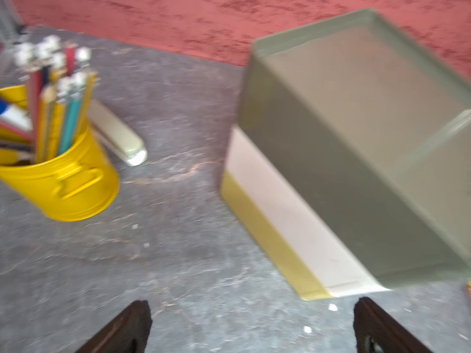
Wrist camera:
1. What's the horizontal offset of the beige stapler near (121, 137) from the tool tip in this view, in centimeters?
17.8 centimeters to the left
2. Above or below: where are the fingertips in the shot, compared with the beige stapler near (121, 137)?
below
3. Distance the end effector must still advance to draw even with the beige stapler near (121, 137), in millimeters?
229 millimeters
